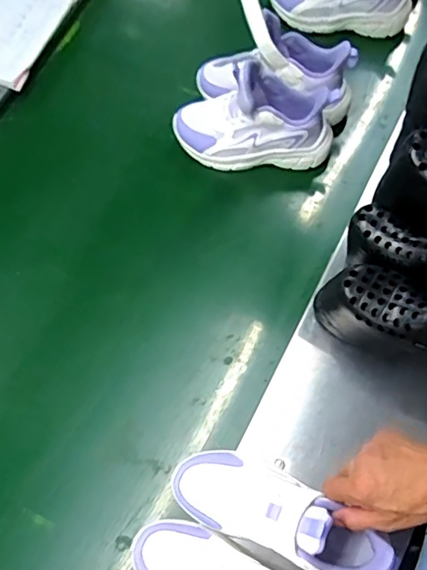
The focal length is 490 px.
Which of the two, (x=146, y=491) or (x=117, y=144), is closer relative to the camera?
(x=146, y=491)

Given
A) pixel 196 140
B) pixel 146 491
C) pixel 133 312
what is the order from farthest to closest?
pixel 196 140 > pixel 133 312 > pixel 146 491

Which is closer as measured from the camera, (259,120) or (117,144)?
(259,120)

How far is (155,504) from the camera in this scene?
59.2 cm

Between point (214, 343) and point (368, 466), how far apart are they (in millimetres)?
310

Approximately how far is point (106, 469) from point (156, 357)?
16.2 centimetres

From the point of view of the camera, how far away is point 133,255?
0.787 metres

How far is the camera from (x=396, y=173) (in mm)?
588

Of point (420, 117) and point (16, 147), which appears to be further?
point (16, 147)

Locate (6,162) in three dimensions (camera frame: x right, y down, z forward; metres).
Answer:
(-0.314, -0.176, 0.859)

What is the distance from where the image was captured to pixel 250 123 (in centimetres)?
75.1

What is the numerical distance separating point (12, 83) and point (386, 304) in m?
0.676

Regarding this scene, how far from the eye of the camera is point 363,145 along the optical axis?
803 mm

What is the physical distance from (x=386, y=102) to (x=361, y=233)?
368 millimetres

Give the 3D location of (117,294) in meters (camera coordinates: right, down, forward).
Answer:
(-0.135, 0.019, 0.741)

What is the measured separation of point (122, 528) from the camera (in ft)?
1.900

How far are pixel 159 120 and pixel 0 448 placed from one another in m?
0.531

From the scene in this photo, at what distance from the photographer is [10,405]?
0.658 metres

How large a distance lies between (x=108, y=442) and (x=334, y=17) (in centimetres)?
75.7

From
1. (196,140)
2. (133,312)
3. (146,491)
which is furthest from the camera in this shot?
(196,140)

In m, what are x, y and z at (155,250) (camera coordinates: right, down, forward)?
(-0.085, -0.045, 0.795)

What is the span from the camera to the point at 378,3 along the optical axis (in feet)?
2.815

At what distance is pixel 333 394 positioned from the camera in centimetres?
59.8
